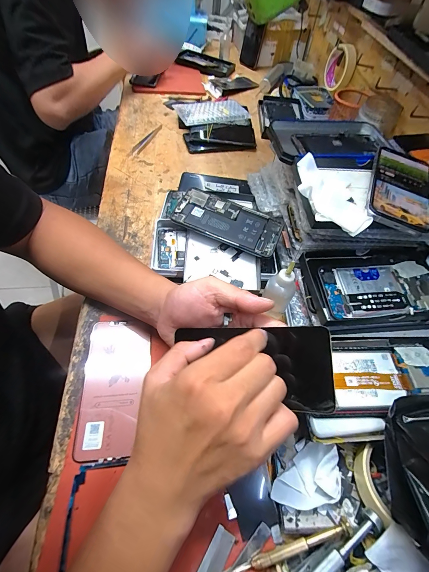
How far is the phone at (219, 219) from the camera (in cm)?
40.3
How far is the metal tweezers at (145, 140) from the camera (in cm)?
60.2
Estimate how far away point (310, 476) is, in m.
0.246
